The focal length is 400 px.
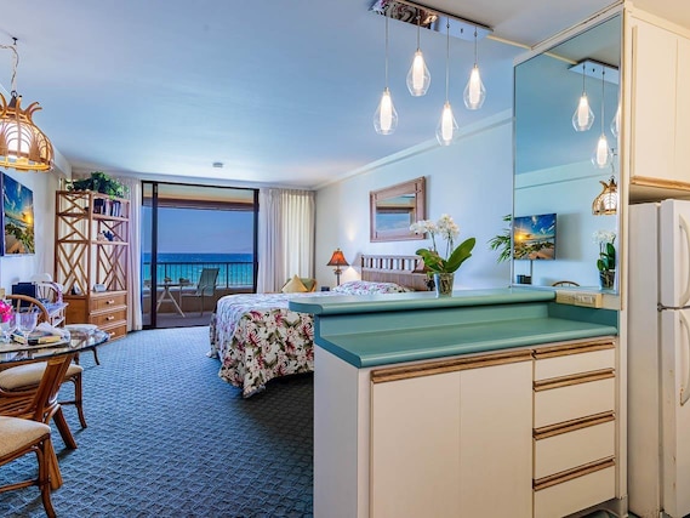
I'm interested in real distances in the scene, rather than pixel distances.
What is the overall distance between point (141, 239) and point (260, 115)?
3.78m

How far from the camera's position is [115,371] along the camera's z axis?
13.6 feet

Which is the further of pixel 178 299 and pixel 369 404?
pixel 178 299

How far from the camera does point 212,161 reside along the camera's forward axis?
18.0 ft

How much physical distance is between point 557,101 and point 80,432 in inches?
152

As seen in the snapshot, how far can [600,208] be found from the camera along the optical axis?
2.21 meters

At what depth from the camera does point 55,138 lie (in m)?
4.43

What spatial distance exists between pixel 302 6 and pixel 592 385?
2376 mm

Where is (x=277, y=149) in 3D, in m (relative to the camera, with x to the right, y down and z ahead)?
(-0.83, -1.33, 4.85)

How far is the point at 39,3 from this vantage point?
198 centimetres

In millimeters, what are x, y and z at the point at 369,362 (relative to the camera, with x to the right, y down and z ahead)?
(84, 363, 1405)

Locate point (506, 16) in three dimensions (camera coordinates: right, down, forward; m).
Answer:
(0.85, -1.29, 2.13)

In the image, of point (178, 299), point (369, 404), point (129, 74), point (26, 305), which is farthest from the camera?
point (178, 299)

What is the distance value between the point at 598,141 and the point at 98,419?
3818mm

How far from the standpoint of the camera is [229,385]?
12.4ft

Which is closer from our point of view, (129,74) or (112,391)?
(129,74)

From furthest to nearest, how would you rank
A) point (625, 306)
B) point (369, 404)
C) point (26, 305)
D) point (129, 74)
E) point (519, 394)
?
1. point (26, 305)
2. point (129, 74)
3. point (625, 306)
4. point (519, 394)
5. point (369, 404)

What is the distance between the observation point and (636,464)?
206cm

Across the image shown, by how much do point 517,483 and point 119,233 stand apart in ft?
20.5

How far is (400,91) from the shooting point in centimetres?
312

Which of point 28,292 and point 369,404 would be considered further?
point 28,292

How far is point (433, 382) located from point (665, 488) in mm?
1416

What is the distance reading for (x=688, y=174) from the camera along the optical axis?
2.27 metres
